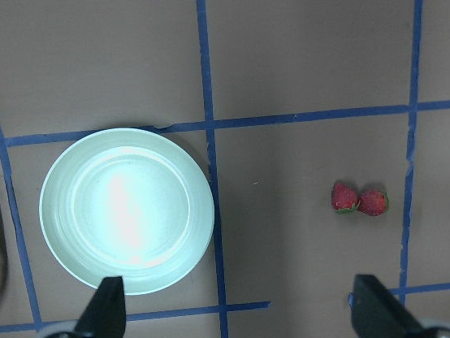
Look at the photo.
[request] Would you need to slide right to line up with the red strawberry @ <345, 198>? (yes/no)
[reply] Yes
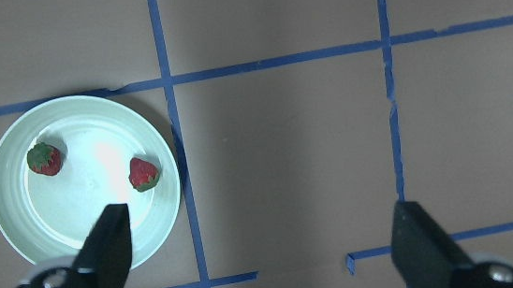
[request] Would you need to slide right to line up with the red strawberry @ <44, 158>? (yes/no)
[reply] No
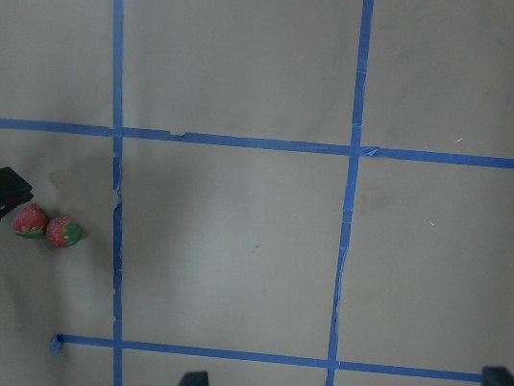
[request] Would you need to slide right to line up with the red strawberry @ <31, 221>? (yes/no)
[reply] No
